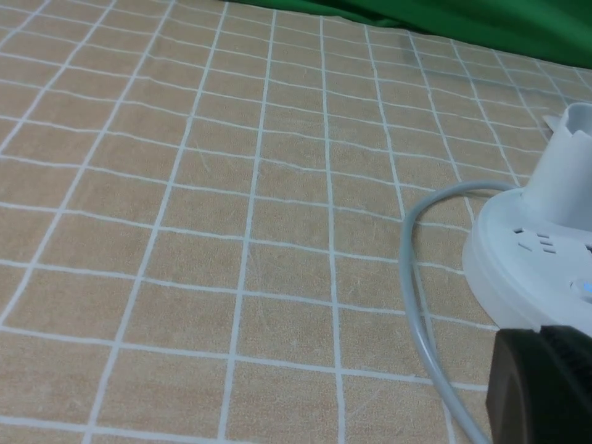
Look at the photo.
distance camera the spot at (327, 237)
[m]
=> In camera coordinates, the spot at (327, 237) has a depth of 0.332 meters.
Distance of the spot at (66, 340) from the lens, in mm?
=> The spot at (66, 340) has a depth from the camera of 252 millimeters.
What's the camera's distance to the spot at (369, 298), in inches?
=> Measured from the camera, the spot at (369, 298) is 11.7 inches away.
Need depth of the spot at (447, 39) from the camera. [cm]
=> The depth of the spot at (447, 39) is 63.3 centimeters.
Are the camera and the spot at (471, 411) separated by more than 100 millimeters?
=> yes
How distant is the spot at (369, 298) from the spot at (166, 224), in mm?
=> A string stretched from the spot at (166, 224) to the spot at (369, 298) would measure 121 millimeters.
